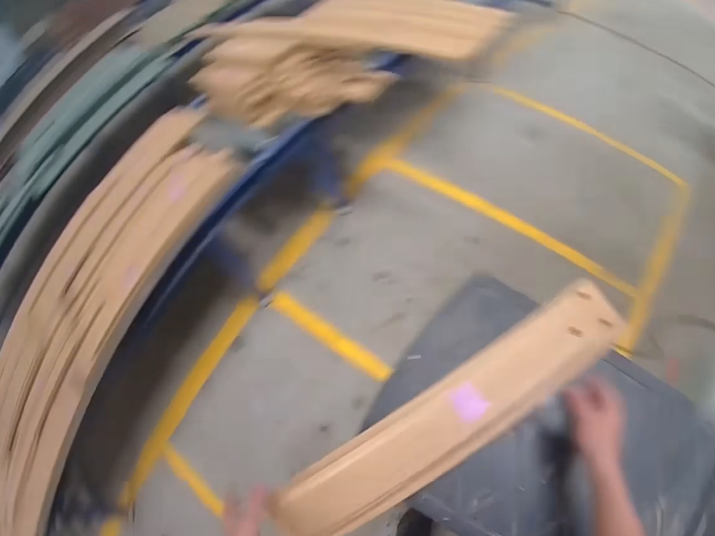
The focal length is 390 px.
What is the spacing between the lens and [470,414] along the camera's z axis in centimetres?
49.2

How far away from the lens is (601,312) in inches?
21.57

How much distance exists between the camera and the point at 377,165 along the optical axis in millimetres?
1720

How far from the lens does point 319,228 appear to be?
1720 mm

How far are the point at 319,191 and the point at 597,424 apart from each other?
1515 millimetres

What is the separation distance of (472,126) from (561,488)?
1501mm

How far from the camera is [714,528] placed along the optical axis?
1.116 ft

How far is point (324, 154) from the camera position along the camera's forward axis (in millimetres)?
1736

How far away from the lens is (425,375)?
1.917 feet

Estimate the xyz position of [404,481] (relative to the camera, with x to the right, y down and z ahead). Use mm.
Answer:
(55, 290, 477)

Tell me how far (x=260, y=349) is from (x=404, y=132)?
1102 millimetres

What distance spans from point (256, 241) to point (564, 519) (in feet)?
5.18

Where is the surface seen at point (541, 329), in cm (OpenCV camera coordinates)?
(27.9, 9.1, 54.6)

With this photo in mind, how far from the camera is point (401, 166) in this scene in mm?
1709

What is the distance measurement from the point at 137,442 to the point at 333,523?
155.7 cm

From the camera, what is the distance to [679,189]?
1.26m

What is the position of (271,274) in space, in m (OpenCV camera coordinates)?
(-0.374, 0.023, 1.666)
